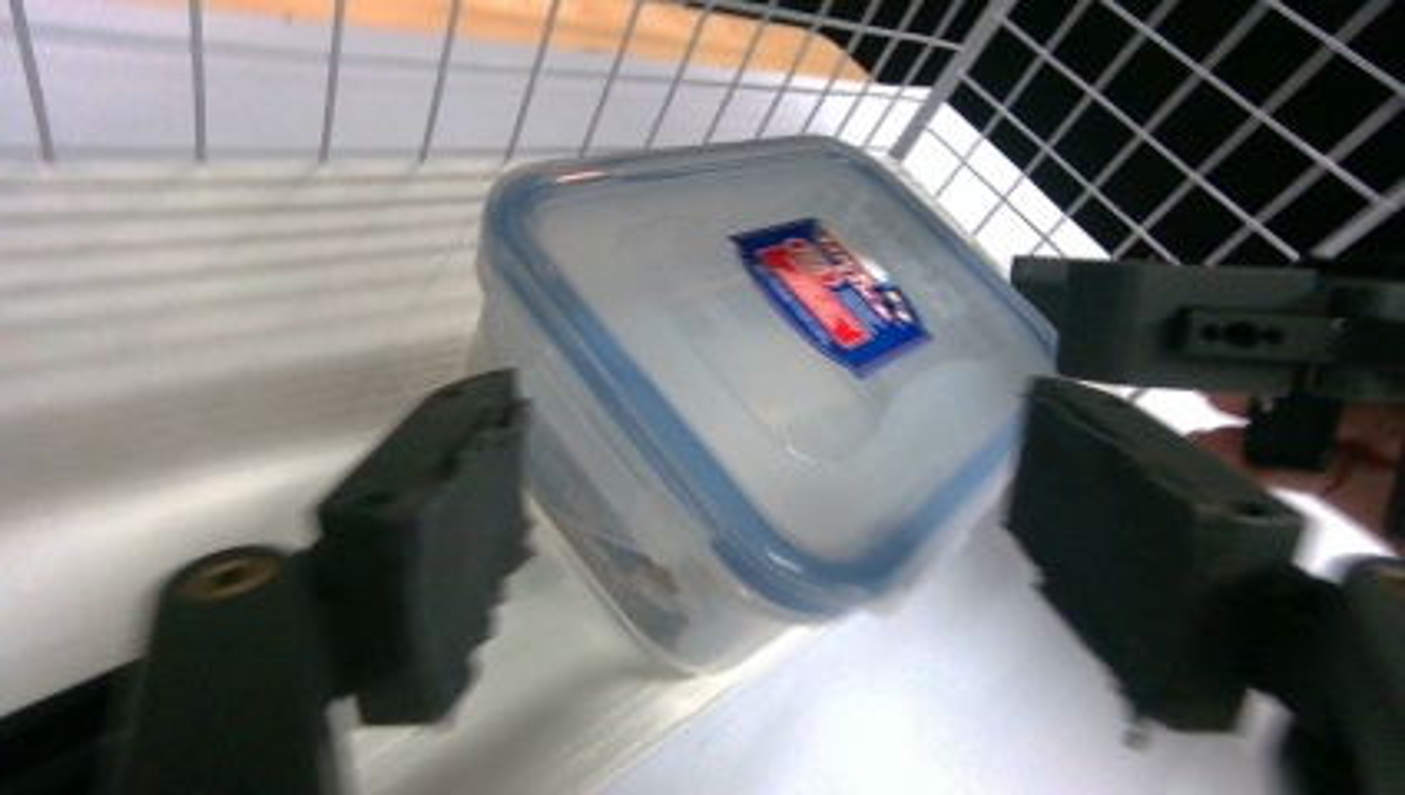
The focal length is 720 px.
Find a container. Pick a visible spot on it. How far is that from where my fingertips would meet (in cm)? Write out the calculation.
Where the fingertips would meet: at (767, 439), depth ≈ 11.2 cm
Container: at (773, 346), depth ≈ 12.4 cm
Forward = object depth − fingertip depth = 12.4 − 11.2 = 1.2 cm
Right of the fingertips ≈ 0.2 cm
Down from the fingertips ≈ -1.5 cm
Distance = √(forward² + right² + down²) = √(1.2² + 0.2² + (-1.5)²) = 1.9 cm
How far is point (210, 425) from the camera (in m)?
0.127
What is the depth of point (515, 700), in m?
0.120
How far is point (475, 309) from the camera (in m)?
0.171
